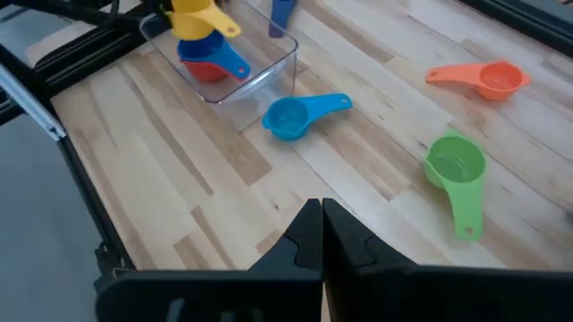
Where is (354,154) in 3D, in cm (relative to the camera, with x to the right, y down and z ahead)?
(9.5, -1.3, 43.6)

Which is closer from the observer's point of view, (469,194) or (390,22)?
(469,194)

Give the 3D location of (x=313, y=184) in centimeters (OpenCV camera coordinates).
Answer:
(3.4, 3.2, 42.0)

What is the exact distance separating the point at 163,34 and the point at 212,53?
20.4 centimetres

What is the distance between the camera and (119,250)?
0.404 m

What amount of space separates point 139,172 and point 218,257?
196 millimetres

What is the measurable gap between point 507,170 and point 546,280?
45.8cm

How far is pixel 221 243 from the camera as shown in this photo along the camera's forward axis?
0.395m

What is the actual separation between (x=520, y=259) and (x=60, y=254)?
68.4 cm

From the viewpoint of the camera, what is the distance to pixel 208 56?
0.471 meters

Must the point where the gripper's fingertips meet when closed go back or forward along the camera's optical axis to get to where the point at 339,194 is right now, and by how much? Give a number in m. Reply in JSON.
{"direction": "forward", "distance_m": 0.301}

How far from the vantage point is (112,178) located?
0.460 meters

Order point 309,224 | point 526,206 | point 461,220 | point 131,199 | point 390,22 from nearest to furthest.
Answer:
point 309,224 < point 461,220 < point 526,206 < point 131,199 < point 390,22

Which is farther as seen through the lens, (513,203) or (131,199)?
(131,199)

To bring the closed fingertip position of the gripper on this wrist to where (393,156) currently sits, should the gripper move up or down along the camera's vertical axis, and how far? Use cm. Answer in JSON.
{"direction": "up", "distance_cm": 2.9}

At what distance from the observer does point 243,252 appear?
38.7 cm

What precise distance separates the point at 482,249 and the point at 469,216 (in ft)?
0.178

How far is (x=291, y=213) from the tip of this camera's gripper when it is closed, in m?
0.301

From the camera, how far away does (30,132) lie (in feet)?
1.826

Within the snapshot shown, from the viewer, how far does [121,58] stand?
58.5 centimetres

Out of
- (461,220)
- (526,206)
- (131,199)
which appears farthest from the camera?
(131,199)

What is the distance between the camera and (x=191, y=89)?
52.6cm

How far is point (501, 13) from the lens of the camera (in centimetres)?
52.1

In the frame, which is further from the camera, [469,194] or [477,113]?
[477,113]

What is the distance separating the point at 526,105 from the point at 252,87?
0.420m

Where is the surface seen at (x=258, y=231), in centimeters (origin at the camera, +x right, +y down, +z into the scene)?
(-4.4, 9.4, 39.8)

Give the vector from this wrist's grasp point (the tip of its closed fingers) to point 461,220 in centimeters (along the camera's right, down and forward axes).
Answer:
(19.3, 5.0, 23.4)
